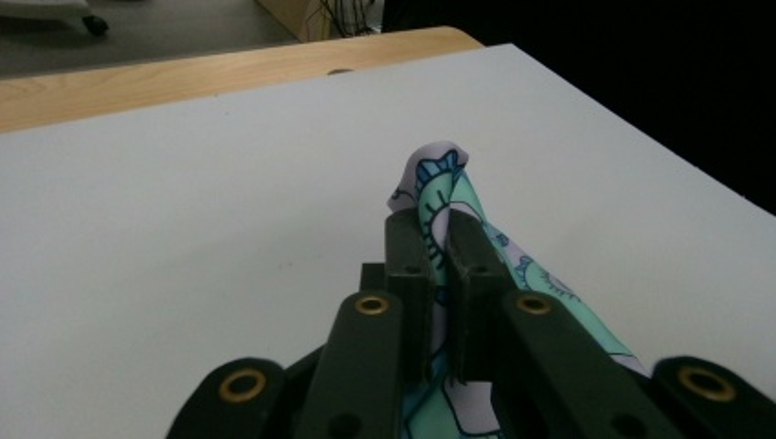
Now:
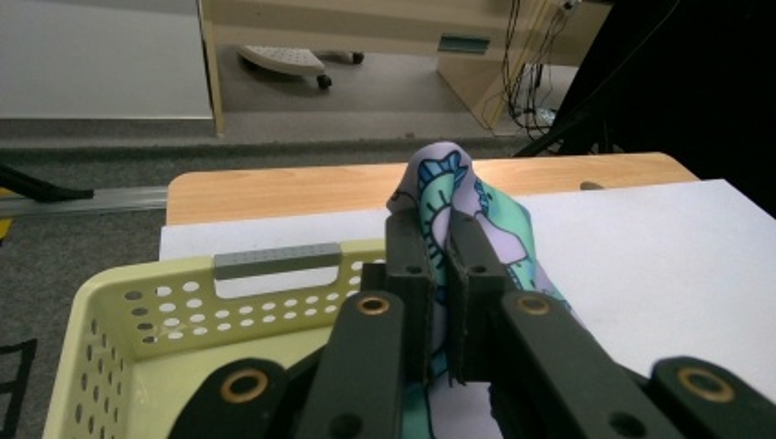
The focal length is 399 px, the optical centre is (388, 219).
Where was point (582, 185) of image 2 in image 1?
[331, 73]
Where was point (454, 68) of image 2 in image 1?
out of view
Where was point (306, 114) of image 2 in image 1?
[75, 70]
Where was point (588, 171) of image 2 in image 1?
[344, 56]
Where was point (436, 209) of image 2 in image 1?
moved
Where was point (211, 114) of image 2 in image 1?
out of view
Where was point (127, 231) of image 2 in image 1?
out of view
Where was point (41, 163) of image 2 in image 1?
out of view
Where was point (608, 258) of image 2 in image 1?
[333, 163]
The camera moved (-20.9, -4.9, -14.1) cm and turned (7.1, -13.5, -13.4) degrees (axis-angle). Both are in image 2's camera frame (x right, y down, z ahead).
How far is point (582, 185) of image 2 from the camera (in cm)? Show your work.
In image 1: (331, 73)
Lens distortion: small
With the camera's turn undone = (331, 73) rotated by (-7.1, 13.5, 13.4) degrees = (454, 128)
Shift in x = 454 - 582 = -128 px
Pixels from centre = 454 - 388 = 66 px
Depth = (focal length * move right - pixels from centre * move ahead) / shift = (399 * (-20.9) - 66 * (-14.1)) / (-128) = (-8339.1 - (-930.6)) / (-128) = -7408.5 / (-128) = 57.9 cm
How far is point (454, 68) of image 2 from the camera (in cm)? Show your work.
In image 1: out of view, so can't triangulate
Estimated depth ≈ 197.5 cm
